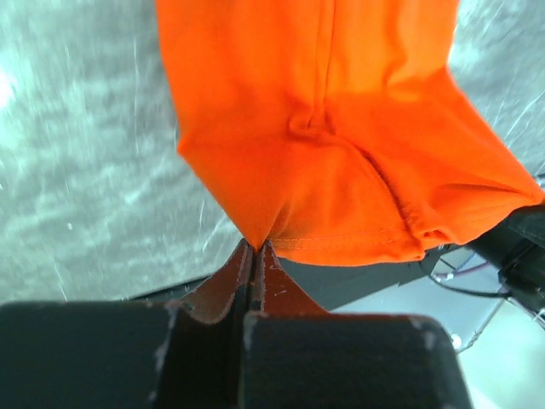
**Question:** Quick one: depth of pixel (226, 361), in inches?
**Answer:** 2.1 inches

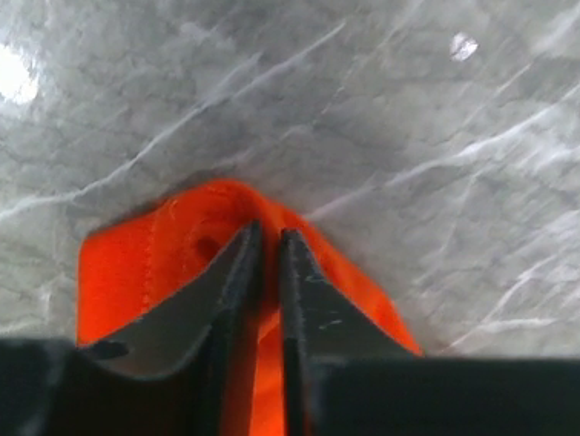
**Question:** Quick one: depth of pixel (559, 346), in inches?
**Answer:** 8.8 inches

